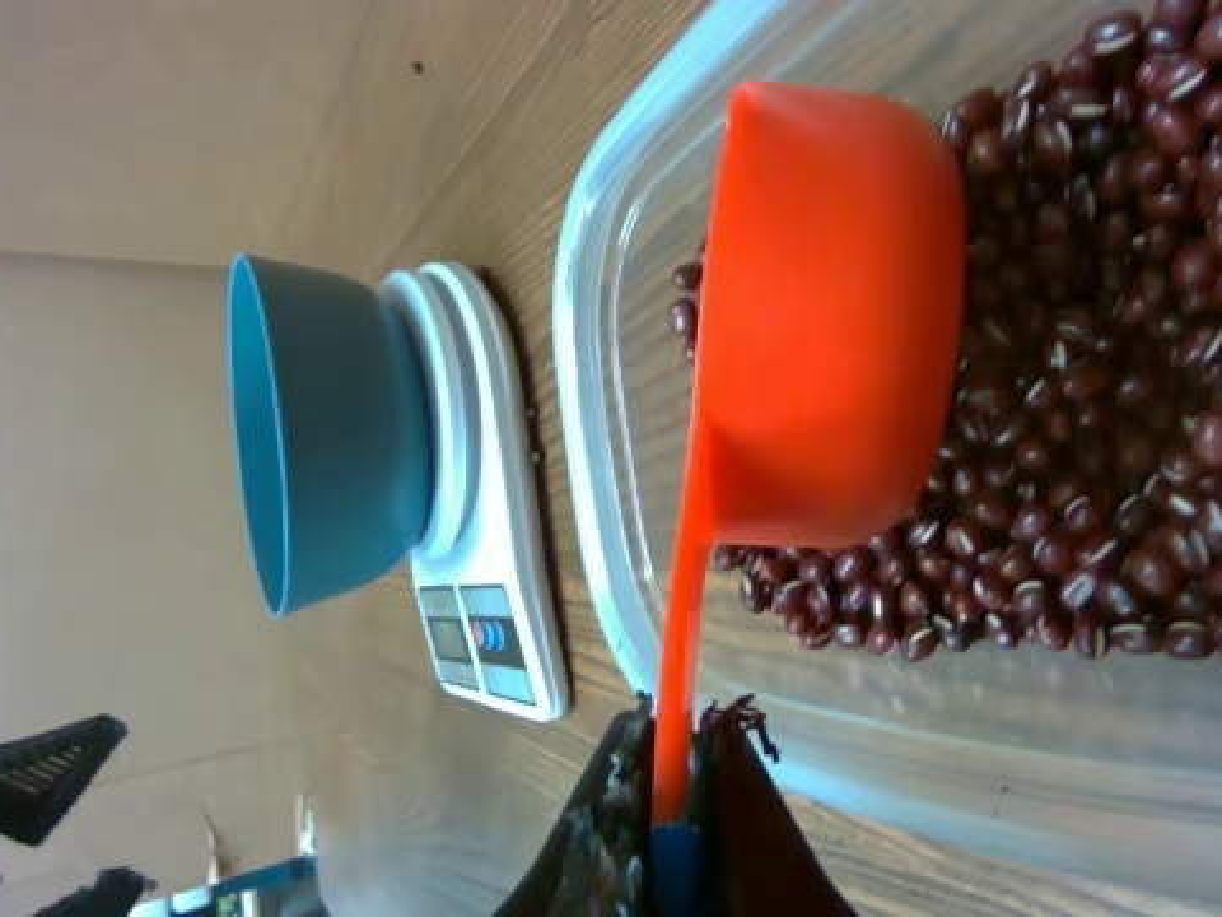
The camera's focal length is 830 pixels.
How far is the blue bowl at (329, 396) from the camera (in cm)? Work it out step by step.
True span ≈ 13.9 cm
Edge pixels: (315, 270), (349, 590)
Apparent span = √((349 − 315)² + (590 − 270)²) = 322 px
Depth = focal length × true span / apparent span = 830 × 13.9 / 322 = 35.8 cm
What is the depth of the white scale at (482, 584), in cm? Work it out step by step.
True span ≈ 21.4 cm
Edge pixels: (435, 263), (501, 709)
Apparent span = √((501 − 435)² + (709 − 263)²) = 451 px
Depth = focal length × true span / apparent span = 830 × 21.4 / 451 = 39.4 cm
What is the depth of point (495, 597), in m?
0.370
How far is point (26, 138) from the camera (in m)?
0.671
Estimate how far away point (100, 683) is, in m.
0.962
